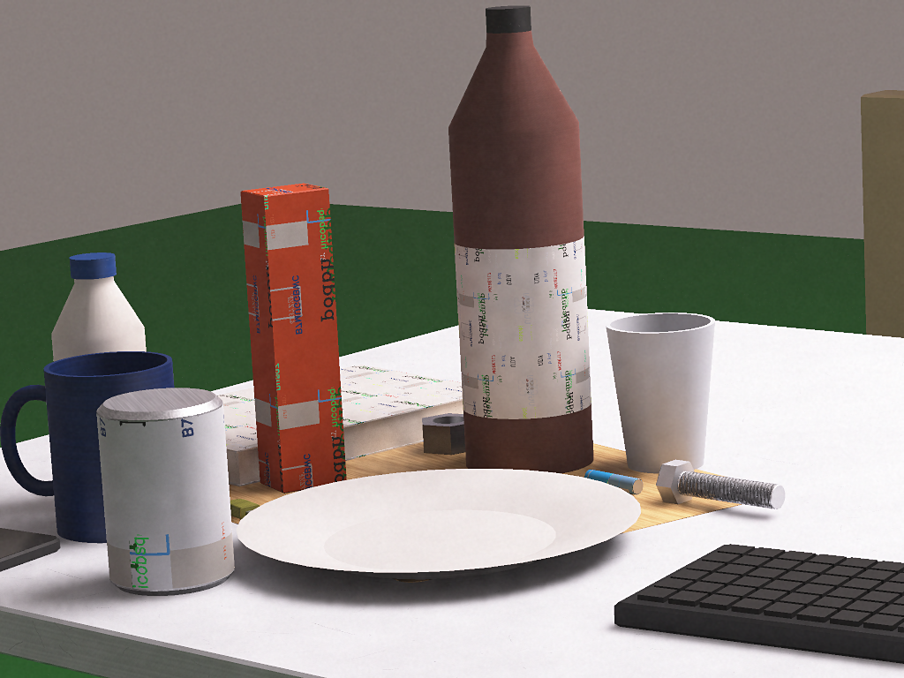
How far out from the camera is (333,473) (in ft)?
5.952

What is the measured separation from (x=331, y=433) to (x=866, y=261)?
265.1 cm

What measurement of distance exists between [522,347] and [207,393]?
0.277 meters

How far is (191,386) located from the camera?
5.370 meters

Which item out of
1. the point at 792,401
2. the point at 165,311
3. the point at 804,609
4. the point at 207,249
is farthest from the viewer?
the point at 207,249

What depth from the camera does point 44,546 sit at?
5.483 feet

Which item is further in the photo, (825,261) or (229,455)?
(825,261)

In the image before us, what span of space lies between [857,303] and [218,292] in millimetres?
1560

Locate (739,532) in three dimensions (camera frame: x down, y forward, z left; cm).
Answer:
(11.8, 164.2, -17.5)

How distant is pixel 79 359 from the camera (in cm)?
174.7

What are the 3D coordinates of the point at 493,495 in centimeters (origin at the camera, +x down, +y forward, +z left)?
(10.0, 172.4, -2.7)

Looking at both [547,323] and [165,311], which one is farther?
[165,311]

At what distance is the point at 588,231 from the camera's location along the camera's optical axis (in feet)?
23.343

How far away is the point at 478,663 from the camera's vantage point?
1.412 metres

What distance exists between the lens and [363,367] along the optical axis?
6.829 ft

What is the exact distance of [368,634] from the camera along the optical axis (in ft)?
4.837

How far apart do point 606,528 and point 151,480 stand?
0.274 metres

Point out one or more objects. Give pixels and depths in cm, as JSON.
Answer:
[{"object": "cup", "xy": [662, 386], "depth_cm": 178.0}, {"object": "battery", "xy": [617, 480], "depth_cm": 175.1}]
